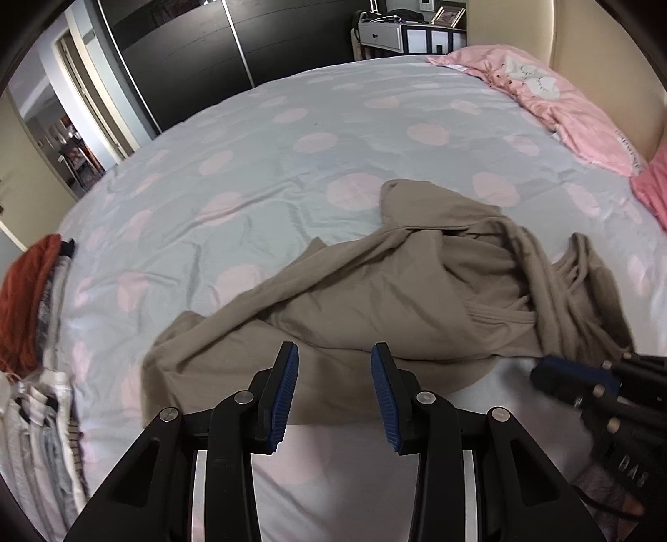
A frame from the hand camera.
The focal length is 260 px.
distance the point at (335, 375) and the point at (255, 278)
Use centimetres. Roughly is fine. Spell it out.
thirteen centimetres
Give the depth of the point at (335, 375) relative to the camera. Use centimetres. Roughly is fine. Spell it out.
seventeen centimetres
Depth reading at the point at (255, 278)? Use centimetres. Roughly is fine. Spell it out.
twenty-five centimetres
The point at (401, 348): less than 40 centimetres from camera?
yes
